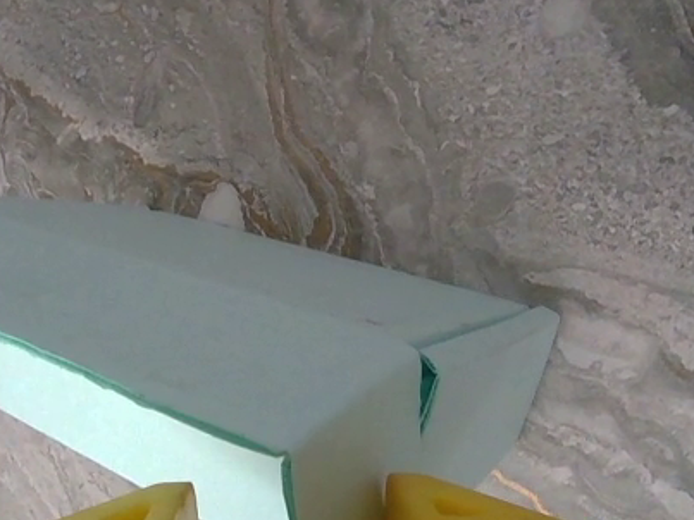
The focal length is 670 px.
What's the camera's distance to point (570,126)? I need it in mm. About 194 mm.
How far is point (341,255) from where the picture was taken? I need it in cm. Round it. About 22 cm.
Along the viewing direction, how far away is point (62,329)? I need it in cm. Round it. About 11 cm.
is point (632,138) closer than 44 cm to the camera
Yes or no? Yes.
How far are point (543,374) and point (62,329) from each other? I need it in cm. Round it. About 14 cm.
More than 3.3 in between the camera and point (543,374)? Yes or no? Yes.
